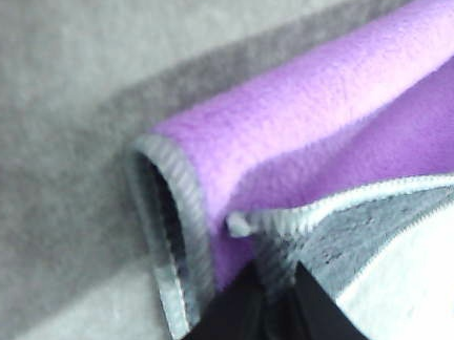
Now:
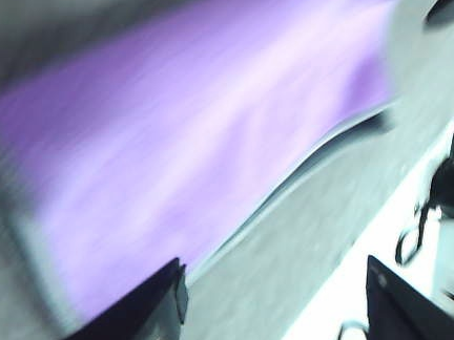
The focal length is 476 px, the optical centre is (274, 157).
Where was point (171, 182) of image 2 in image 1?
hidden
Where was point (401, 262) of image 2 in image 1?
out of view
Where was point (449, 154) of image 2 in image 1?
out of view
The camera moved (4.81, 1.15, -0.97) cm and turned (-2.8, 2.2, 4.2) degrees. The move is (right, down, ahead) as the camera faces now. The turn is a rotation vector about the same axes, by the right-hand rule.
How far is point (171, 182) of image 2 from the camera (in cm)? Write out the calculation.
Same point in image 1: hidden, so can't triangulate
Depth by eye ≈ 17.7 cm
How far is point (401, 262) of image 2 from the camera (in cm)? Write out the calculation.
Same point in image 1: out of view, so can't triangulate
Depth by eye ≈ 57.9 cm
